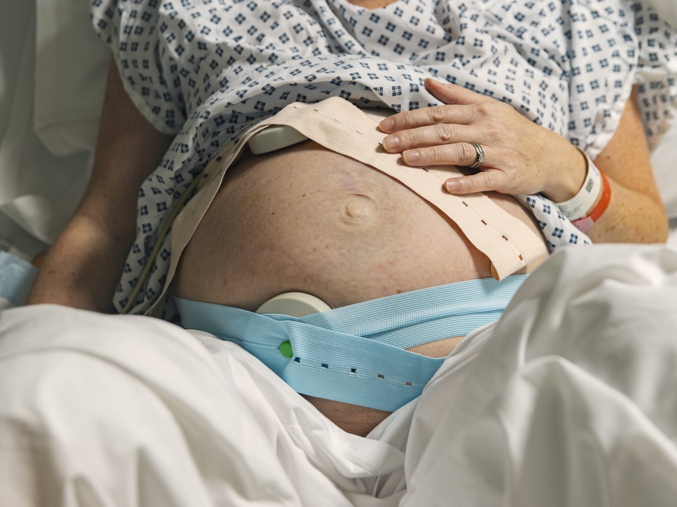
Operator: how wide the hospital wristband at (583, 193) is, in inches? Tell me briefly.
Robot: The hospital wristband at (583, 193): about 0.8 inches.
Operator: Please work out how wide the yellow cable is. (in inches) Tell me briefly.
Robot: Looks like 0.2 inches.
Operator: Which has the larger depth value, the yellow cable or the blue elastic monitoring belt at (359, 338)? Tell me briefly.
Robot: Probably the yellow cable.
